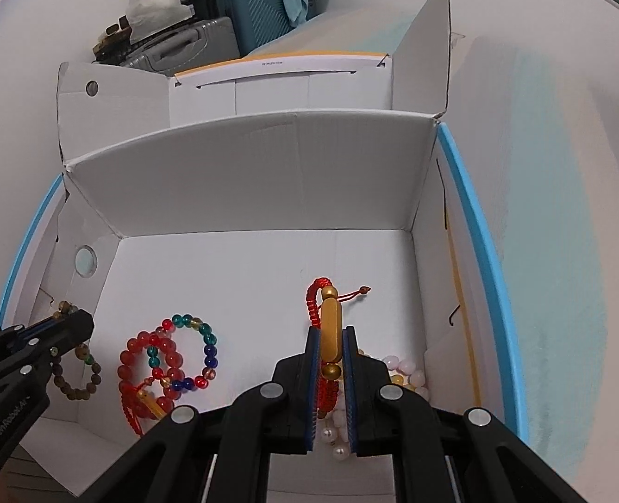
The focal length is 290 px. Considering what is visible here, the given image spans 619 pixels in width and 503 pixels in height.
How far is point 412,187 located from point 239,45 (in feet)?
2.862

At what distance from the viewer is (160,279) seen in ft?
0.842

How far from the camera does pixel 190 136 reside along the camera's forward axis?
0.187 meters

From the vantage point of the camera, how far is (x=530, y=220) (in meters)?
0.251

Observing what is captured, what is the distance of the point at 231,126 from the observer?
0.180 meters

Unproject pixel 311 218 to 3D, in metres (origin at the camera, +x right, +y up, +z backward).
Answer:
(0.002, 0.030, -0.254)

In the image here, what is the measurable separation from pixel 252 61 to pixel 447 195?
36.2 centimetres

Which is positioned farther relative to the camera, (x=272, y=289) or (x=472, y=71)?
(x=472, y=71)

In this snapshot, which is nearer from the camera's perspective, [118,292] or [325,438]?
[325,438]

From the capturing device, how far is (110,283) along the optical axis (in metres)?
0.262

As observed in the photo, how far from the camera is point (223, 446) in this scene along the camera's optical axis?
2.09 inches

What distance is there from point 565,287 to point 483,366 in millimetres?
208

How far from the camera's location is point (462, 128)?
14.37 inches

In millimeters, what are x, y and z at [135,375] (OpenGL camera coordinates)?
(-157, -106, -202)

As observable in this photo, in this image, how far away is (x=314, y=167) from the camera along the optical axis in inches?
8.12

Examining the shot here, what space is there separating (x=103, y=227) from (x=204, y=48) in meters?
0.670

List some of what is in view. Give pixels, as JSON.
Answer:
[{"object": "red cord bracelet", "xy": [330, 321]}]

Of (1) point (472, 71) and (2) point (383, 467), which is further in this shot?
(1) point (472, 71)
